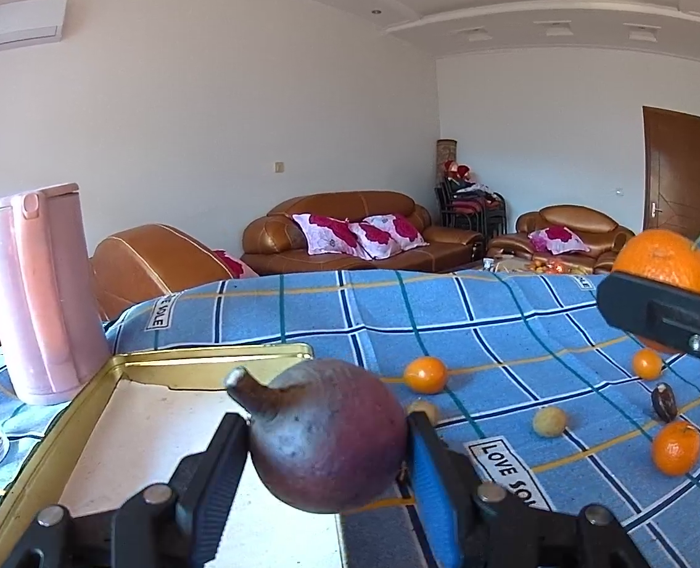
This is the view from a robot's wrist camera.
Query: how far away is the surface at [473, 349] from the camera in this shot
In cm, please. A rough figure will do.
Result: The camera is 41 cm from the surface at [473, 349].
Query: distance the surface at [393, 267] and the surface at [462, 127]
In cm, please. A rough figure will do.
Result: I'd say 272 cm.
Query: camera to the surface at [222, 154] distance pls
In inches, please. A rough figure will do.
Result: Approximately 100 in.
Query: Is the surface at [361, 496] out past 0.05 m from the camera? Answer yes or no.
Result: Yes
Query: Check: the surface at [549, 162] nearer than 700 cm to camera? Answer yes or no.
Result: Yes
